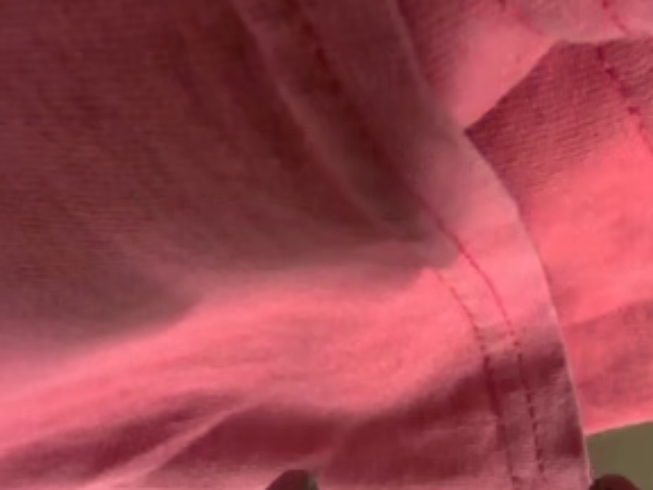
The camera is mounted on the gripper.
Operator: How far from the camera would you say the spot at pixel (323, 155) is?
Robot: 9.4 cm
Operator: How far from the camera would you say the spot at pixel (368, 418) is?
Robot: 15.2 cm
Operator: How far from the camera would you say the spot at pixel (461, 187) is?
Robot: 9.5 cm
